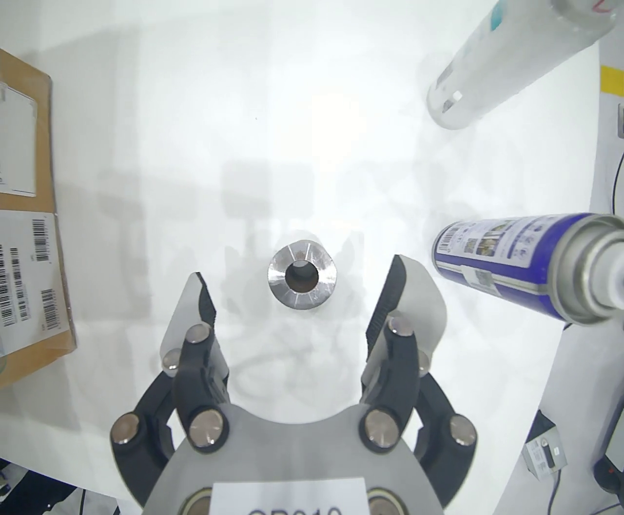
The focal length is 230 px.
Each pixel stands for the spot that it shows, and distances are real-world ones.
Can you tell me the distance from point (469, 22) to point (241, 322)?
0.279 metres

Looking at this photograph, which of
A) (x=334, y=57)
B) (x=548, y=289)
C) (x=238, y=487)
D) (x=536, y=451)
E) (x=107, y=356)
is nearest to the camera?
(x=238, y=487)

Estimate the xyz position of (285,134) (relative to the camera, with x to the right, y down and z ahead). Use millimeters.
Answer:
(-16, -86, 167)

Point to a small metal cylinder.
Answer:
(302, 282)

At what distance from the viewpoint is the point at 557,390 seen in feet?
2.538

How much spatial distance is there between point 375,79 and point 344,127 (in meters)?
0.039

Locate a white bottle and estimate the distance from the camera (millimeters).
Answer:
[507,64], 96 millimeters

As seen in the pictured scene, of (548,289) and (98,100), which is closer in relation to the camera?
(548,289)

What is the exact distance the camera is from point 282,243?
17.8 centimetres

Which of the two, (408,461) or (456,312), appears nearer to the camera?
(408,461)

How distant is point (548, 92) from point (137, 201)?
0.319 metres

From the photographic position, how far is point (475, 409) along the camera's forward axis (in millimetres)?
188

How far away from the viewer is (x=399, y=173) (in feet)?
0.548

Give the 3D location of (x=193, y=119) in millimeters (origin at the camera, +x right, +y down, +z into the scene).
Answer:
(-84, -100, 169)

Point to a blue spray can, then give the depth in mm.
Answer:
(511, 259), 100 mm

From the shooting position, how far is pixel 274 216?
6.93 inches

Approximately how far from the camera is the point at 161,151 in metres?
0.173

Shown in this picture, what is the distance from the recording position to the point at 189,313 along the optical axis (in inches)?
3.67

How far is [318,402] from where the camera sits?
19.4 centimetres

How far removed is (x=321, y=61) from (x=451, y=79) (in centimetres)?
8.7
